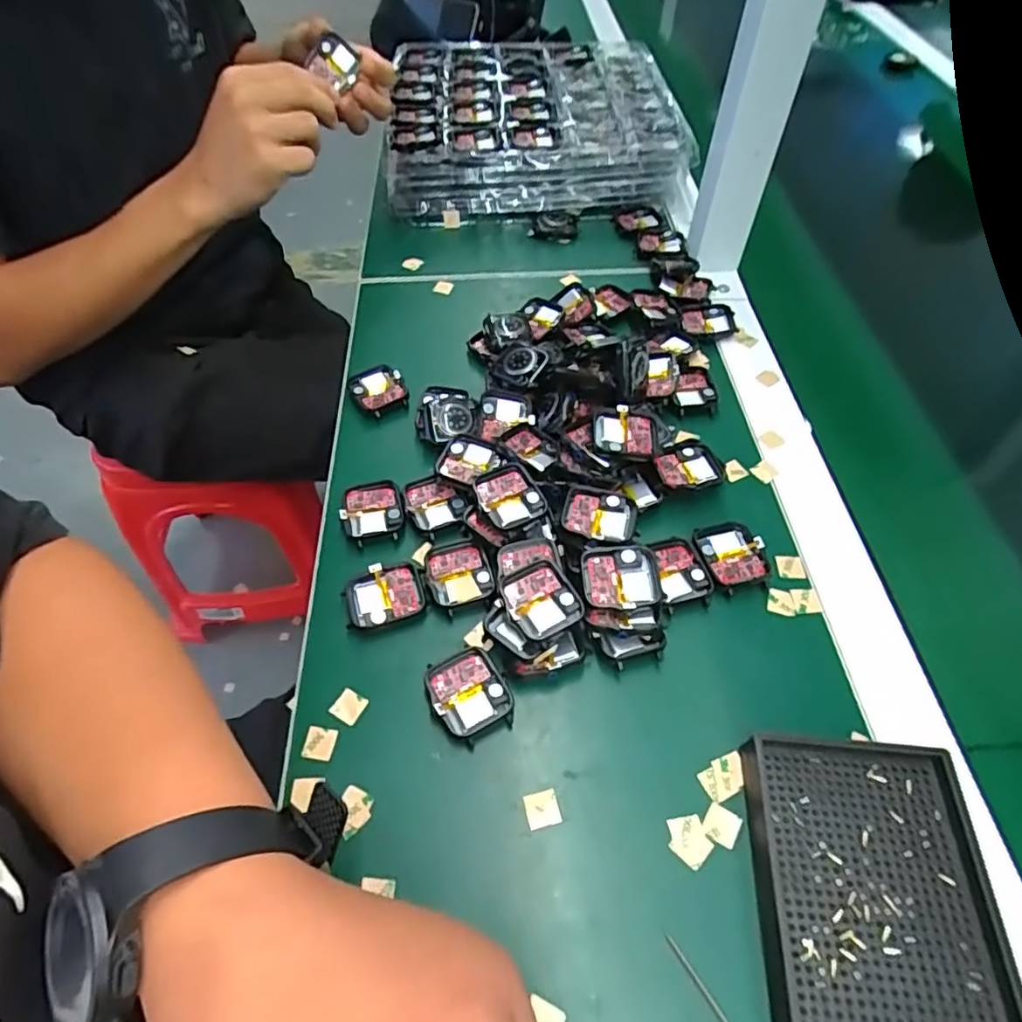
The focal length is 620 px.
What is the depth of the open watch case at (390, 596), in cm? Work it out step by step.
Edges: (345, 596), (425, 597)
Actual size ≈ 4.7 cm
Size in pixels = √((425 - 345)² + (597 - 596)²) = 80 px
Depth = focal length × actual size / size in pixels = 620 × 4.7 / 80 = 36.4 cm
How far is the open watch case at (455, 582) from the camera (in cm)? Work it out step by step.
Edges: (445, 545), (469, 606)
Actual size ≈ 3.9 cm
Size in pixels = √((469 - 445)² + (606 - 545)²) = 66 px
Depth = focal length × actual size / size in pixels = 620 × 3.9 / 66 = 36.6 cm
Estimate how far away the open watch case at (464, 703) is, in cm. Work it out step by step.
Edges: (431, 666), (472, 745)
Actual size ≈ 4.7 cm
Size in pixels = √((472 - 431)² + (745 - 666)²) = 89 px
Depth = focal length × actual size / size in pixels = 620 × 4.7 / 89 = 32.7 cm
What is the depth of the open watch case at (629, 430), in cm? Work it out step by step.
Edges: (592, 433), (657, 433)
Actual size ≈ 4.3 cm
Size in pixels = 657 - 592 = 65 px
Depth = focal length × actual size / size in pixels = 620 × 4.3 / 65 = 41.0 cm
